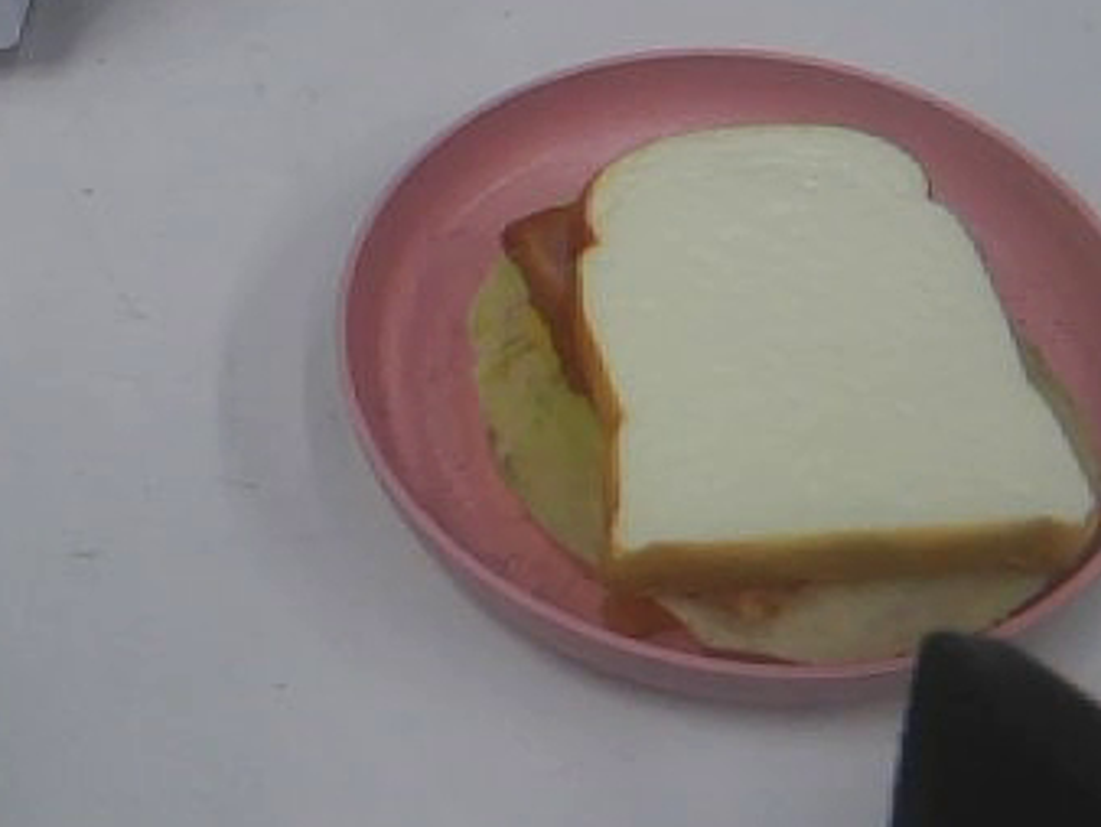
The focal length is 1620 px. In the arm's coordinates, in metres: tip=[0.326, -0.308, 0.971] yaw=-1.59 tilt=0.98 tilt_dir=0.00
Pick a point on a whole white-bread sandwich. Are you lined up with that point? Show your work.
Whole white-bread sandwich: at (802, 382)
Spot straight below the gripper: below the picture
Error right in the picture ≈ 0.091 m
Error up in the picture ≈ 0.169 m
Picture right, in the arm's axes = (cos(yaw), sin(yaw)) = (cos(-1.59), sin(-1.59)) = (-0.019, -1.000)
Picture up, in the arm's axes = (-sin(yaw), cos(yaw)) = (1.000, -0.019)
Move = error right × picture right + error up × picture up = 0.091 × (-0.019, -1.000) + 0.169 × (1.000, -0.019) = (0.167, -0.094) m
New position = tip + move = (0.326, -0.308) + (0.167, -0.094) = (0.493, -0.402) m
Distance to move = √(0.167² + (-0.094)²) = 0.192 m
Lined up (within 0.02 m)? 0.192 ≥ 0.02, so no
